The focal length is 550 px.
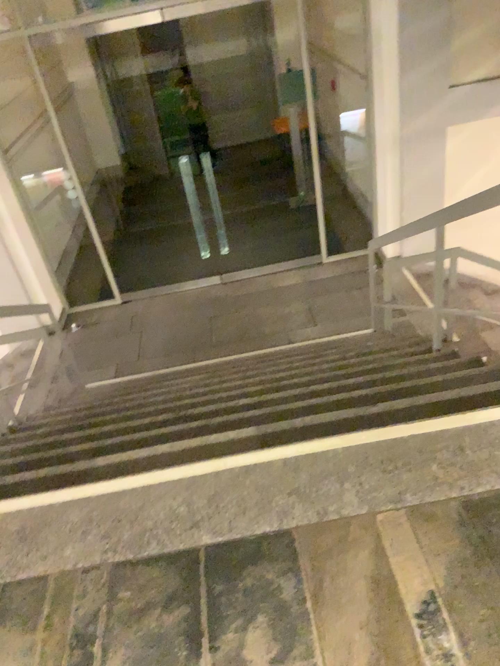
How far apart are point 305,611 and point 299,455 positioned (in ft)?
1.74

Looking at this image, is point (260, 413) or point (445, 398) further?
point (260, 413)

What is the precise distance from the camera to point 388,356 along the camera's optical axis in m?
3.31

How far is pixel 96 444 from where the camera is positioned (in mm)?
2551

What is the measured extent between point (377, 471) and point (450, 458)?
0.23 metres

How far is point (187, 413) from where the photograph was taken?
2865 mm

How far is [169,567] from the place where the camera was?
5.23ft

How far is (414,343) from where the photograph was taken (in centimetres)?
359

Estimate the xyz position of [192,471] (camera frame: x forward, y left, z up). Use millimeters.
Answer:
(1869, 189, -490)

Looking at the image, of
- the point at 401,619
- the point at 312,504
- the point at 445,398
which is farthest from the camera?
the point at 445,398

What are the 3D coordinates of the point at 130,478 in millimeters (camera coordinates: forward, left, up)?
(1887, 404, -521)

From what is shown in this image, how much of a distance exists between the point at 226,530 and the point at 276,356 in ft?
8.63

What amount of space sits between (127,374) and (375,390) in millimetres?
2700

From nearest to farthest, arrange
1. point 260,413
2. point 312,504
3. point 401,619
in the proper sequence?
point 401,619, point 312,504, point 260,413

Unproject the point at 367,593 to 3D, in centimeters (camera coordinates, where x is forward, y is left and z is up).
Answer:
(143, -31, -69)

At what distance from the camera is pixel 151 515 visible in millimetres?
1750

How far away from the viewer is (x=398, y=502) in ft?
5.36

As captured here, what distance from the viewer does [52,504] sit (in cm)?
184

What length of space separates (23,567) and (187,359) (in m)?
3.25

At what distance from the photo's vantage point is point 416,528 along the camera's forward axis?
156 centimetres

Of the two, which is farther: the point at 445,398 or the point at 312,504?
the point at 445,398

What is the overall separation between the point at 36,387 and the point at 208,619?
3856 millimetres
